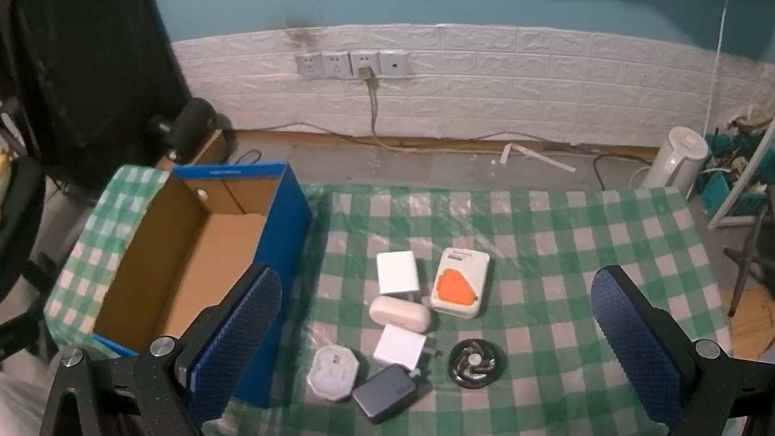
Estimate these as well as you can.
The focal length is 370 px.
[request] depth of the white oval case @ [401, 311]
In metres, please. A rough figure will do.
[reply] approximately 0.42 metres
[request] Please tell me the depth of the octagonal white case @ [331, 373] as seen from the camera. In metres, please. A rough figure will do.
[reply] approximately 0.37 metres
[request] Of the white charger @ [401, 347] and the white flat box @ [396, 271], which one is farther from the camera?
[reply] the white flat box
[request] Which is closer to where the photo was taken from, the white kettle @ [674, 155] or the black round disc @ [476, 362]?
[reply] the black round disc
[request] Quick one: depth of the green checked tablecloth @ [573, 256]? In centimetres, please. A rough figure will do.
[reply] approximately 51 centimetres
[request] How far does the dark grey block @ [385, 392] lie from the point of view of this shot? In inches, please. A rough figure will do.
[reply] approximately 14 inches
